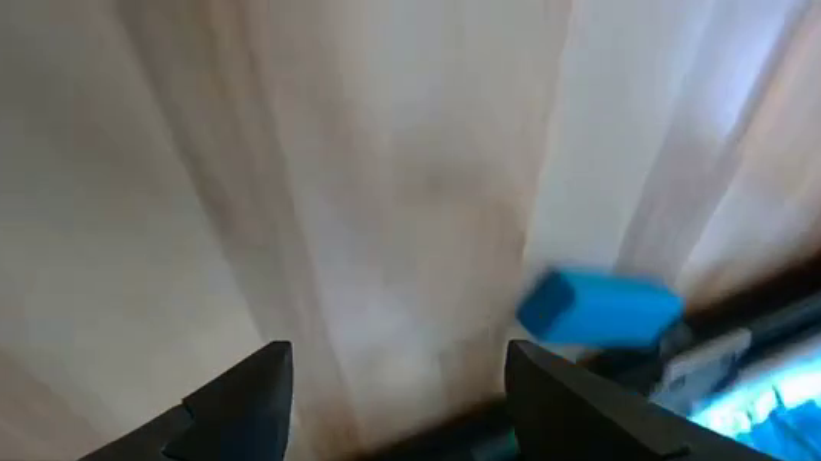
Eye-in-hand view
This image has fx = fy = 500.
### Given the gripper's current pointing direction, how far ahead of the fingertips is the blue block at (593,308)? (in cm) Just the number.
6.2

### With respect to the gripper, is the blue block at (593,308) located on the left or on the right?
right

